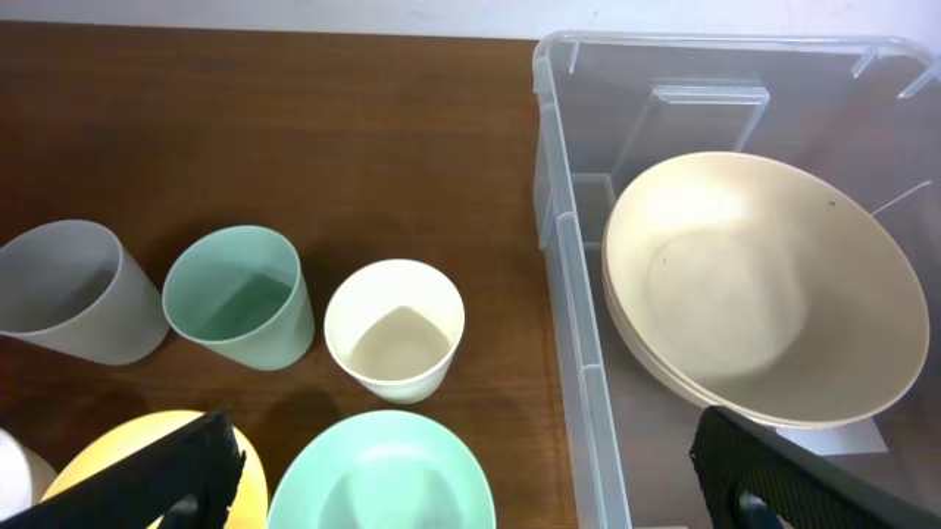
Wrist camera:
Question: To sit in the horizontal centre of the image, should the cup move right or left?
Answer: right

Question: in the image, relative to the yellow bowl at (141, 431), is the mint green bowl at (387, 475) left or right?
Answer: right

Question: Is the cup more than 4.7 cm in width? (yes/no)
Answer: Yes

Question: Relative to the yellow bowl at (141, 431), tell me if the container at (821, 103) is right or left in the image.
Answer: right

Question: Looking from the cup in the image, is the mint green bowl at (387, 475) up or down?
Answer: down

